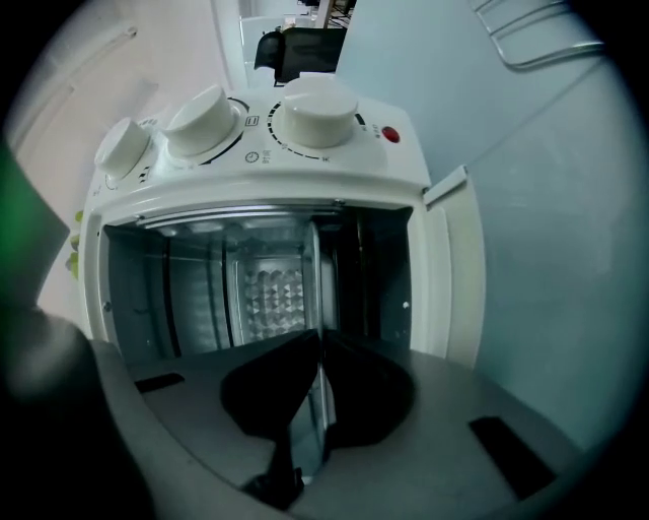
> Is the distance from the camera to point [450, 252] greater than the distance to point [218, 226]? Answer yes or no.
No
> Depth ordering question: point [459, 253] in front of point [276, 276] relative to the camera? Answer yes or no.
Yes
> Report the depth value at point [347, 160]. Report lengths in centimeters.
6.7
